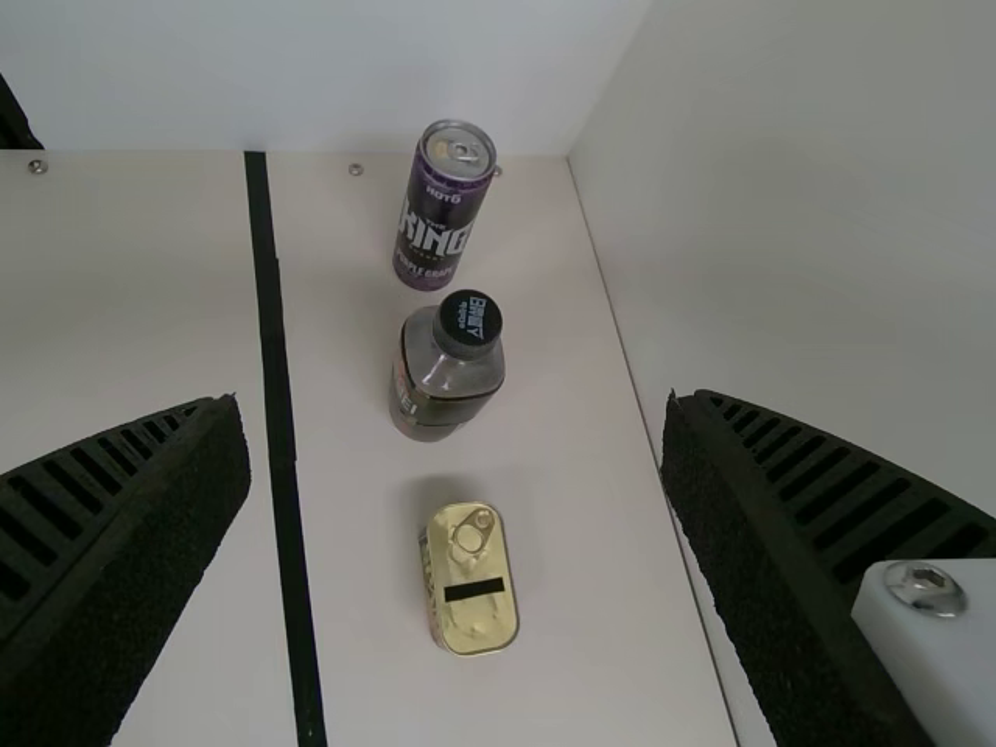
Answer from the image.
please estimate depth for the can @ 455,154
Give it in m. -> about 0.422 m
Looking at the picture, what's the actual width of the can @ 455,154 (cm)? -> about 5.2 cm
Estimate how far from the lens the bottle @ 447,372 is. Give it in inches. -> about 15.0 in
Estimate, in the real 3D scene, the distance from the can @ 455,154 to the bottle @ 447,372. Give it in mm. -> about 156 mm
